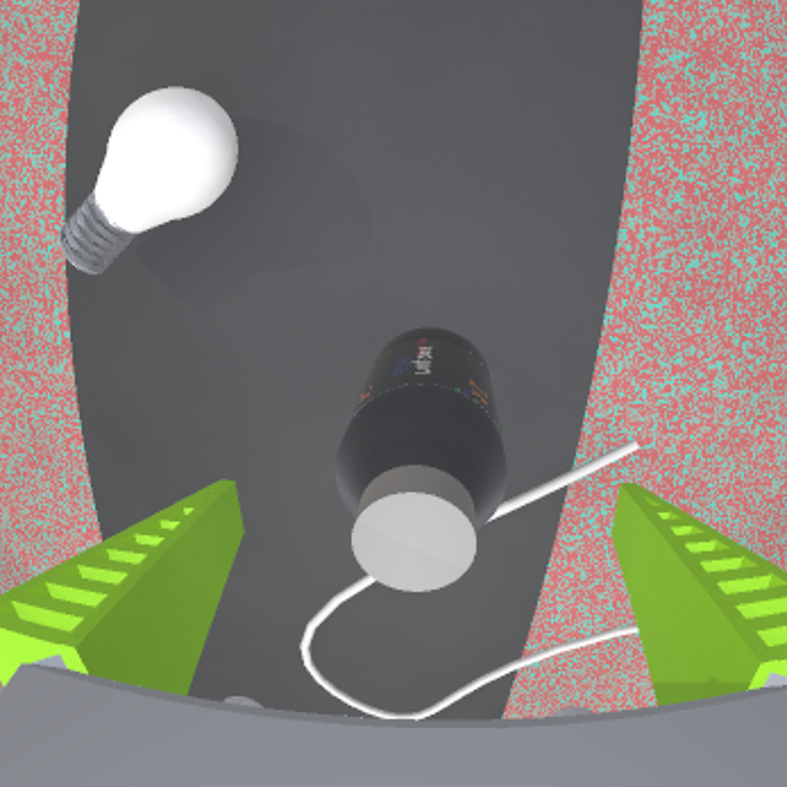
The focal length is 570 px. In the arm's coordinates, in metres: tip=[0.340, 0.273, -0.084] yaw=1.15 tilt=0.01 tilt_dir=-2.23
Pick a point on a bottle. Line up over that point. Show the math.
Bottle: pixel (422, 461)
Going straight down, the gripper lands at: (427, 496)
Error right in the image ≈ -0.002 m
Error up in the image ≈ 0.001 m
Image right, in the arm's axes = (cos(yaw), sin(yaw)) = (cos(1.15), sin(1.15)) = (0.408, 0.913)
Image up, in the arm's axes = (-sin(yaw), cos(yaw)) = (-0.913, 0.408)
Move = error right × image right + error up × image up = -0.002 × (0.408, 0.913) + 0.001 × (-0.913, 0.408) = (-0.002, -0.001) m
New position = tip + move = (0.340, 0.273) + (-0.002, -0.001) = (0.338, 0.272) m
Distance to move = √((-0.002)² + (-0.001)²) = 0.002 m
Lined up before moving (within 0.02 m)? 0.002 < 0.02, so yes
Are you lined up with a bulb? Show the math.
Bulb: pixel (153, 173)
Going straight down, the gripper lands at: (427, 496)
Error right in the image ≈ -0.090 m
Error up in the image ≈ 0.076 m
Image right, in the arm's axes = (cos(yaw), sin(yaw)) = (cos(1.15), sin(1.15)) = (0.408, 0.913)
Image up, in the arm's axes = (-sin(yaw), cos(yaw)) = (-0.913, 0.408)
Move = error right × image right + error up × image up = -0.090 × (0.408, 0.913) + 0.076 × (-0.913, 0.408) = (-0.106, -0.051) m
New position = tip + move = (0.340, 0.273) + (-0.106, -0.051) = (0.234, 0.222) m
Distance to move = √((-0.106)² + (-0.051)²) = 0.118 m
Lined up (within 0.02 m)? 0.118 ≥ 0.02, so no
